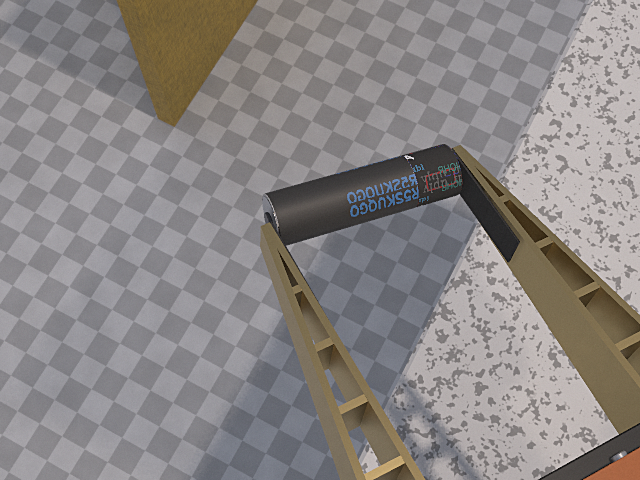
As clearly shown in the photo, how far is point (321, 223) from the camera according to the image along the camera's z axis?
0.283 meters

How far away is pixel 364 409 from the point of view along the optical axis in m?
0.252

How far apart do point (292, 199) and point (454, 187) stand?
0.183 ft

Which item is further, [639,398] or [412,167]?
[412,167]

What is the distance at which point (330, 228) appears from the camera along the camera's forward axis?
0.939 ft

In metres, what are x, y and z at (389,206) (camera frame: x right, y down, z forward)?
(0.023, -0.011, 0.289)

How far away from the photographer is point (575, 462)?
24.2cm

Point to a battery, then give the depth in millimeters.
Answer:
(363, 194), 285 millimeters

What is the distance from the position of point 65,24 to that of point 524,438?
4.225 ft

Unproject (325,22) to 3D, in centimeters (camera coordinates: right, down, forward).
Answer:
(0.9, -36.6, 148.8)

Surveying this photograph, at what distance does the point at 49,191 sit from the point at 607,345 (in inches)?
48.48

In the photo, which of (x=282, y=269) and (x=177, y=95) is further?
(x=177, y=95)

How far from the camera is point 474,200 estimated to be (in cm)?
29.7

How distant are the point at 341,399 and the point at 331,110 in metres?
0.467

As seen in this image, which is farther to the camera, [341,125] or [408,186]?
[341,125]

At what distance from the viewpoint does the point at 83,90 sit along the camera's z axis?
1440mm

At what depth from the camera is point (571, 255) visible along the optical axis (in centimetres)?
27.6

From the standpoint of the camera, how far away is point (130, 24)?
1164 mm
